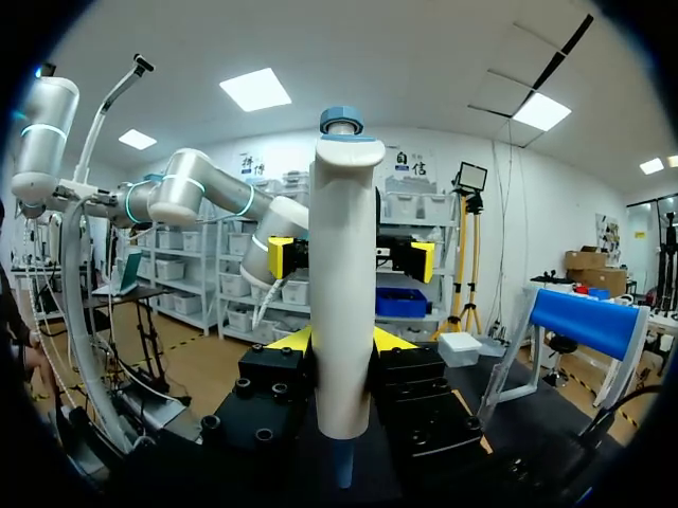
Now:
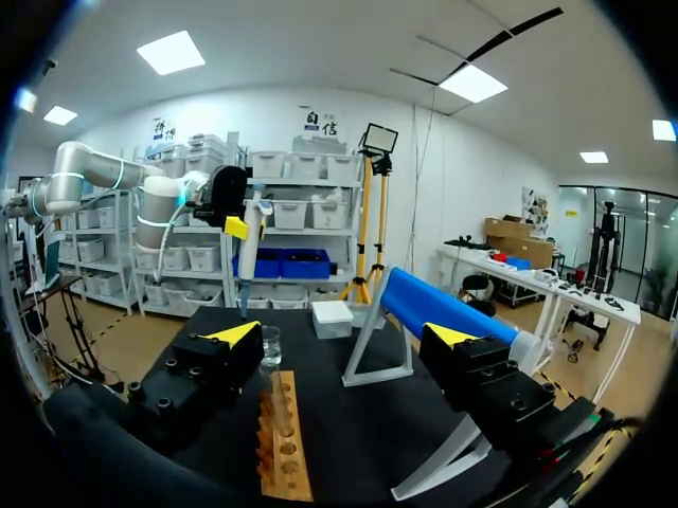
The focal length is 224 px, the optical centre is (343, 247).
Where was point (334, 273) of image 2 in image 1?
[429, 312]
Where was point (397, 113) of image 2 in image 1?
[479, 150]
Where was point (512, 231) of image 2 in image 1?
[589, 262]
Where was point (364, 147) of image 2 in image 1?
[459, 186]
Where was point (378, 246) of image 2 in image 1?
[471, 285]
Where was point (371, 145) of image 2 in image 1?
[465, 184]
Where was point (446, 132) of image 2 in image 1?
[524, 165]
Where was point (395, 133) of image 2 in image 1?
[485, 171]
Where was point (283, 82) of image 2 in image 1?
[368, 122]
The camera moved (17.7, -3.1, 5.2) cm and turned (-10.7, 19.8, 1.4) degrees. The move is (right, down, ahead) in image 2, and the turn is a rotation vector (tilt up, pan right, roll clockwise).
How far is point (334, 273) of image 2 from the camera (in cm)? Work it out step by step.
Same point in image 1: (429, 312)
Lens distortion: too large to triangulate
Depth by eye ≈ 203.6 cm
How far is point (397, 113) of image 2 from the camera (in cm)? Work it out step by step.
Same point in image 1: (479, 150)
Lens distortion: too large to triangulate
Depth by eye ≈ 239.1 cm
